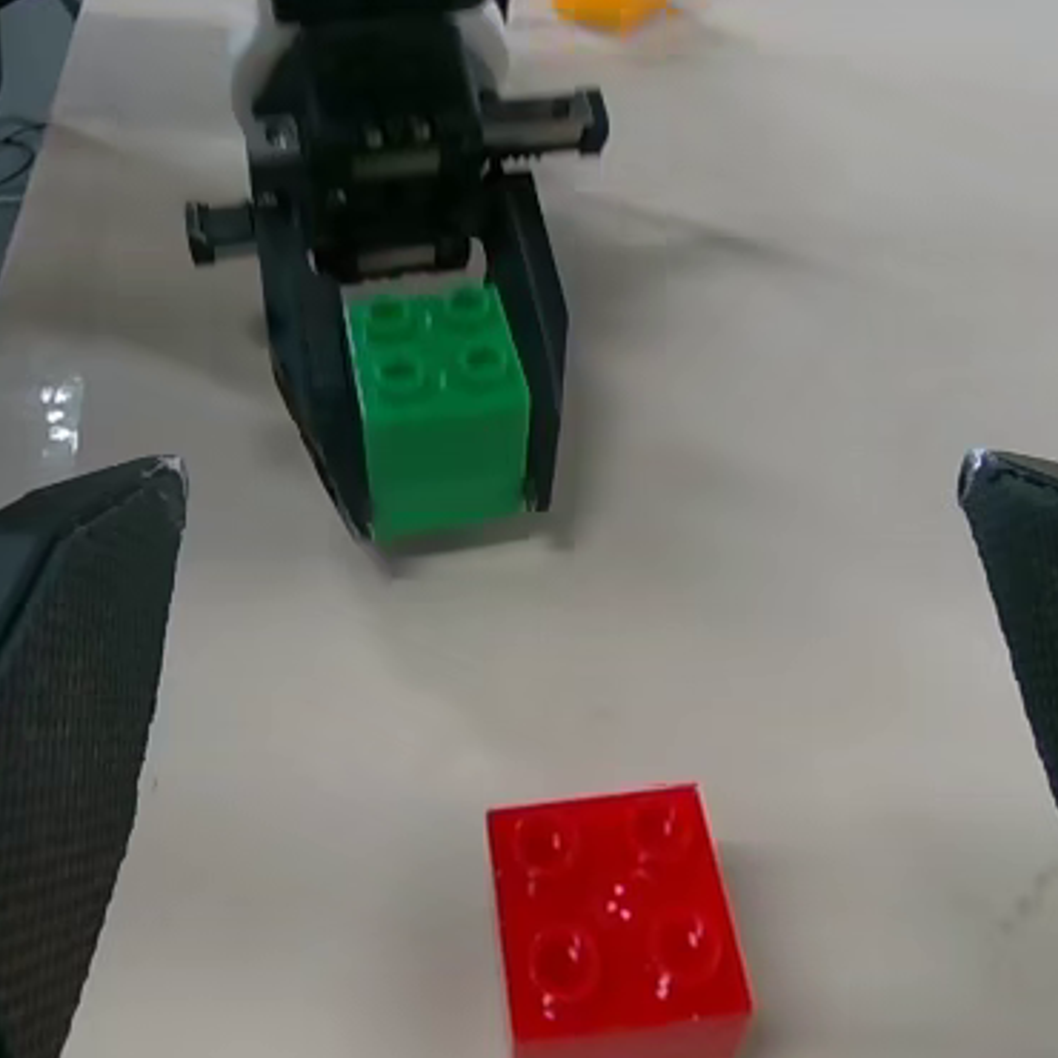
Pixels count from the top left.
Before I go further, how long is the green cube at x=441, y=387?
4.6 centimeters
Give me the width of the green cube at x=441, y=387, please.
2.9 centimeters
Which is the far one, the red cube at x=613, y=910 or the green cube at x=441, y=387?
the green cube
